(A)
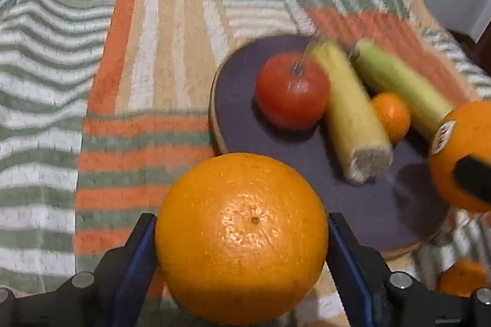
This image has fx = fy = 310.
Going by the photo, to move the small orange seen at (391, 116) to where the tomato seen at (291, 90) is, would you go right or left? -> Left.
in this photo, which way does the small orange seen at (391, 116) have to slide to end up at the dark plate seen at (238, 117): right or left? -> Left.
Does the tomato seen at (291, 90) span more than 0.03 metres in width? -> Yes.
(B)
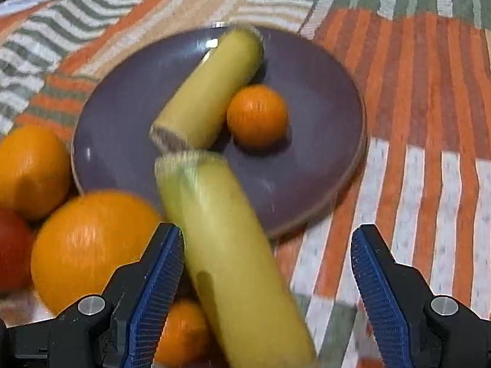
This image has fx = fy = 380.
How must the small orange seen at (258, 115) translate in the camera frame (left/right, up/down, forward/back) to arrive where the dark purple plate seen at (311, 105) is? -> 0.035 metres right, 0.009 metres up, 0.030 metres forward.
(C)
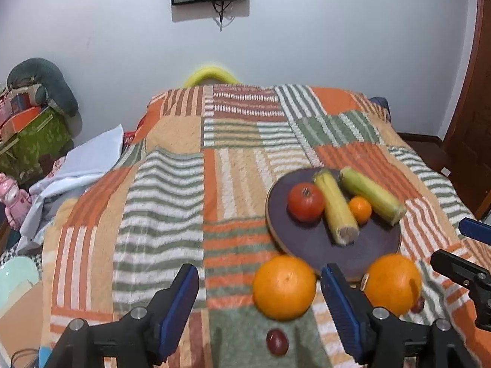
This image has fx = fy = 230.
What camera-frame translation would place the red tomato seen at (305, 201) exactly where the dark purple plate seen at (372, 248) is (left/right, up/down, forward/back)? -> 0.094 metres right, 0.061 metres down, 0.003 metres forward.
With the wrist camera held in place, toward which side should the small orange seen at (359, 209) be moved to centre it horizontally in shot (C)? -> Left.
